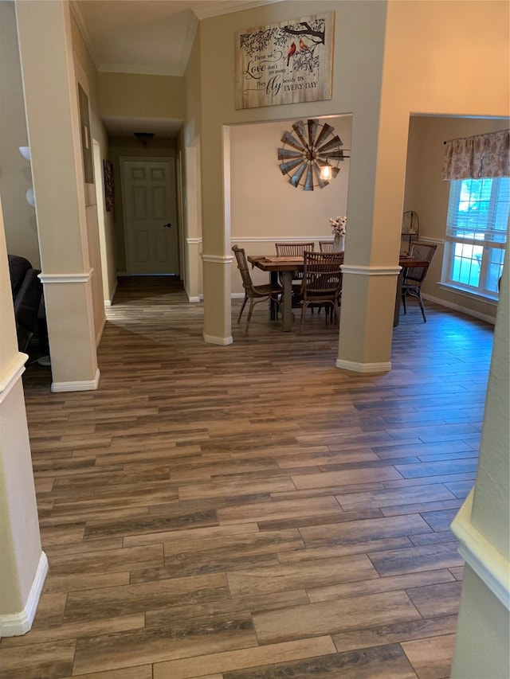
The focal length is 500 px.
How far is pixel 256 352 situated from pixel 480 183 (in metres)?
3.90

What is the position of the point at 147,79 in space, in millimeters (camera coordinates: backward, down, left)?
(-6527, -3407, 1416)

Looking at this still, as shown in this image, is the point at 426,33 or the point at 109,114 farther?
the point at 109,114

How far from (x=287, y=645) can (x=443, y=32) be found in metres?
4.12

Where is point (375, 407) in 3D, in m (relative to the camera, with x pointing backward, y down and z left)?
(-3.66, 0.50, -0.89)

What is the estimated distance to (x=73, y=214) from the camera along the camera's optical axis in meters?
3.58

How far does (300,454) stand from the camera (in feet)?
9.74

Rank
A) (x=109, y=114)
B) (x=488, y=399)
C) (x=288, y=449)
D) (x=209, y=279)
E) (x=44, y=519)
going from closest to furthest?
(x=488, y=399)
(x=44, y=519)
(x=288, y=449)
(x=209, y=279)
(x=109, y=114)

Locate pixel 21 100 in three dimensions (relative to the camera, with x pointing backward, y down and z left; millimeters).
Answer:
(-4480, -2152, 2098)

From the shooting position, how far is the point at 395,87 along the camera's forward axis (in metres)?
3.77

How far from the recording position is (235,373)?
14.2 ft

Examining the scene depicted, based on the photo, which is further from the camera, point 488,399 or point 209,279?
point 209,279

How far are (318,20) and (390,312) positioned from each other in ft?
7.91

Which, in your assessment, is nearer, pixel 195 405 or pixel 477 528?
pixel 477 528

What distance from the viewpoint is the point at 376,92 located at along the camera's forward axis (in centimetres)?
378

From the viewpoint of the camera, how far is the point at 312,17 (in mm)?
3953

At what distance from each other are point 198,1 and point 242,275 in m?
2.55

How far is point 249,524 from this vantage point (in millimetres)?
2330

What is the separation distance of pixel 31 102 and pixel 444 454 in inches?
139

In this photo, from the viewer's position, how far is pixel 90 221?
17.0 ft

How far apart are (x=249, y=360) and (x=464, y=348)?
2.29m

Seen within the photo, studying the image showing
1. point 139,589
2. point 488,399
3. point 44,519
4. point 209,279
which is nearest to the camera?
point 488,399

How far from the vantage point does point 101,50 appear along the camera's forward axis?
5684mm
